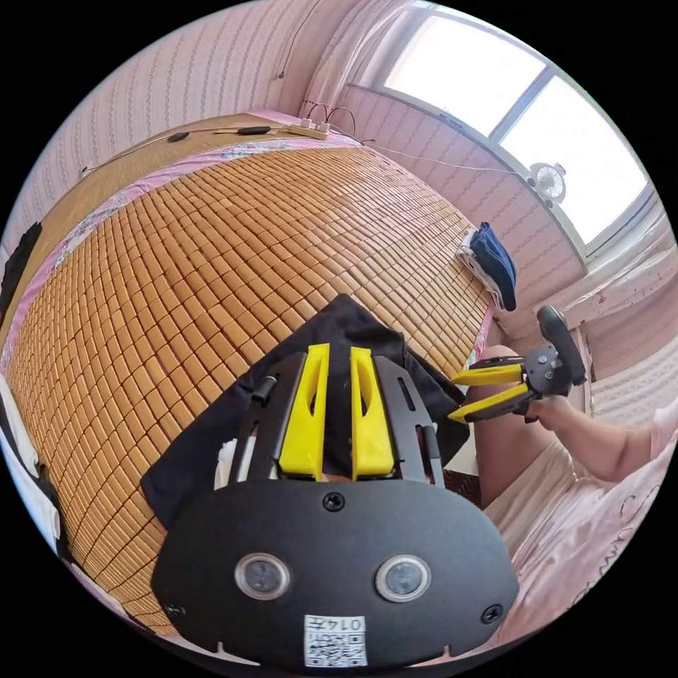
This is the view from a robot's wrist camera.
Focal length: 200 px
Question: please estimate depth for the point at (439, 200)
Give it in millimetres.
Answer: 611 millimetres.

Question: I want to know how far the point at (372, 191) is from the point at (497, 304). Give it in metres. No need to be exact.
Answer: 0.47 metres.

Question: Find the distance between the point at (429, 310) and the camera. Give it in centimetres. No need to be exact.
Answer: 33 centimetres.

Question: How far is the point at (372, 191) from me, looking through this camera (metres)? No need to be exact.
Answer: 0.45 metres.

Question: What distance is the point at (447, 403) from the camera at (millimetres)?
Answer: 269 millimetres.

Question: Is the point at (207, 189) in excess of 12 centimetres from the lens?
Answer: Yes.

